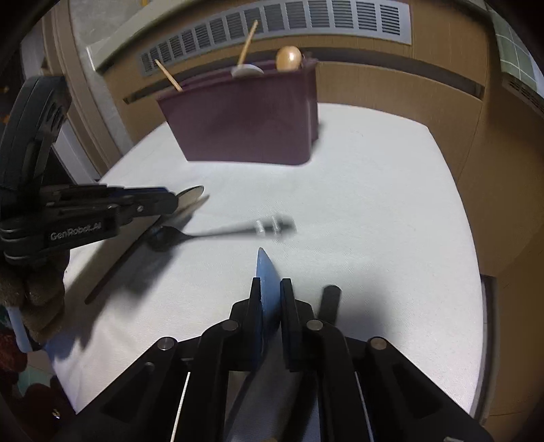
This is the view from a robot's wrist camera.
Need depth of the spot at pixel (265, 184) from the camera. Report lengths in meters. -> 0.205m
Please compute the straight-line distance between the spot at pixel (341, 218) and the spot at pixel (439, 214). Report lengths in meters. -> 0.100m
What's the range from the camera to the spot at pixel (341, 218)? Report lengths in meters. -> 0.163m
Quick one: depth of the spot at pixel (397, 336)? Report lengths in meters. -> 0.099m
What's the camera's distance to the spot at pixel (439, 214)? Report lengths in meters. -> 0.147m
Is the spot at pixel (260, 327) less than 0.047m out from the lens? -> no
